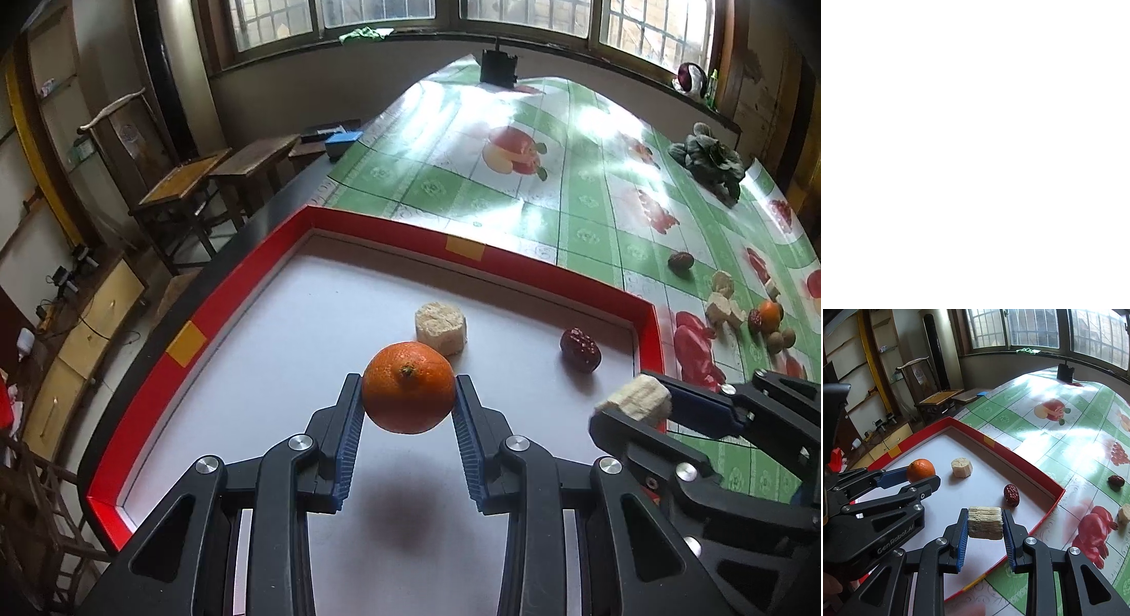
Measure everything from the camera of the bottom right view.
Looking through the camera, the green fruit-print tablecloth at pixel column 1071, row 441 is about 9.4 in away.
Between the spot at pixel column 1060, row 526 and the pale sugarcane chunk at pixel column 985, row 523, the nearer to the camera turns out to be the pale sugarcane chunk at pixel column 985, row 523.
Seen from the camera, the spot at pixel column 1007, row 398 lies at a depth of 13.2 in.
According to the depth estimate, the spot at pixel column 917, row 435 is 10.8 in from the camera.
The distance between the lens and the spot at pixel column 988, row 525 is 3.9 in.
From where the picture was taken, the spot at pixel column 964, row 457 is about 9.4 in away.
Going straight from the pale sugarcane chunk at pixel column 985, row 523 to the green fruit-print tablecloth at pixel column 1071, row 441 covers 9.5 in.
